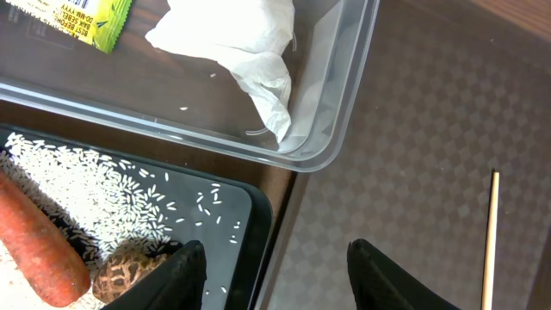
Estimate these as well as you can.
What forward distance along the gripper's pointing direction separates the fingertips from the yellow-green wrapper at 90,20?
13.6 cm

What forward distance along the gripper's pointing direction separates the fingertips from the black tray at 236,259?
9.7 cm

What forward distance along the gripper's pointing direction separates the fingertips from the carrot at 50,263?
5.7 cm

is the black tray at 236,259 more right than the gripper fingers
no

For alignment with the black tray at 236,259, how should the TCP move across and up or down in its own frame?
left by 3.3 cm / down by 10.5 cm

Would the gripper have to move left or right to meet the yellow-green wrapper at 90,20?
left

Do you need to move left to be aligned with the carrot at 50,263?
yes

